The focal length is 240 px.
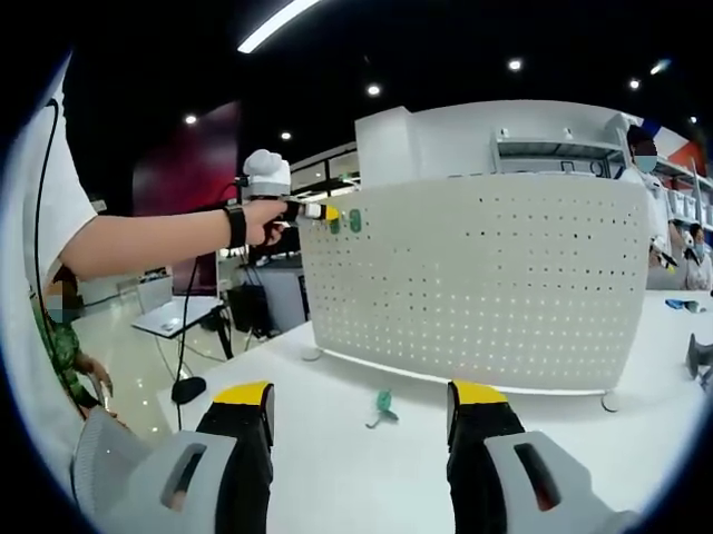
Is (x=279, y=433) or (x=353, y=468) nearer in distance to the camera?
(x=353, y=468)

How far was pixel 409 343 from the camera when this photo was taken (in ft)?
1.43

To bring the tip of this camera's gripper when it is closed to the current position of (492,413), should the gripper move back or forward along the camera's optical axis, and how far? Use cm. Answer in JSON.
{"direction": "back", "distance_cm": 5.7}

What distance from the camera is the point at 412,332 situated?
1.403 feet

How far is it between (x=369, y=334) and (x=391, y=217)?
245 mm

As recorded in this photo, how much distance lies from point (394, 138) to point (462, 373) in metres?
2.76

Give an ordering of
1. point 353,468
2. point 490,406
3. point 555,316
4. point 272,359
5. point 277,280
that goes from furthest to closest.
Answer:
point 277,280 > point 272,359 > point 555,316 > point 353,468 > point 490,406

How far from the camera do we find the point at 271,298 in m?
2.50

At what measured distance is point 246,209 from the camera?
0.949ft

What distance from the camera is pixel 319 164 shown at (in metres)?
4.02

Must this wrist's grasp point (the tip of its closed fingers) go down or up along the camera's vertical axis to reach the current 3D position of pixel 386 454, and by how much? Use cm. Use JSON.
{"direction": "down", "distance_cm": 19.8}

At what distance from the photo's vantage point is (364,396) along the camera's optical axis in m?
0.40

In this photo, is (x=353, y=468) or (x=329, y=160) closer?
(x=353, y=468)

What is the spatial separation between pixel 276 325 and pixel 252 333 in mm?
313

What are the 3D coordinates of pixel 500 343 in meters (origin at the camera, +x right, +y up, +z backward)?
(0.236, -0.115, -0.335)

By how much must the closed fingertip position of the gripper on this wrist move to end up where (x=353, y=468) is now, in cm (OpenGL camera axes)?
(-2.1, -20.7, -11.1)

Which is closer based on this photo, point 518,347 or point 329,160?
point 518,347

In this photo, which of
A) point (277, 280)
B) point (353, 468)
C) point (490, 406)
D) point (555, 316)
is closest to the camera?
point (490, 406)

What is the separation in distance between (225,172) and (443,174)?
257.2 cm

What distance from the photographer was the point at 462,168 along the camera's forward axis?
237.0 cm

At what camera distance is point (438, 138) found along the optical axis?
2429mm

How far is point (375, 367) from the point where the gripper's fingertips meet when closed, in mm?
396

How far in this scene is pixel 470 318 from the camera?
359 millimetres

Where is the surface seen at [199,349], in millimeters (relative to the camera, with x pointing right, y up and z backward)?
(-1844, -858, -2149)

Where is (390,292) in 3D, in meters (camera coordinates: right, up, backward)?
(0.056, -0.031, -0.437)

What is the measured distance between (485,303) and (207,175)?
774 millimetres

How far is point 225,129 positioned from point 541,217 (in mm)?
799
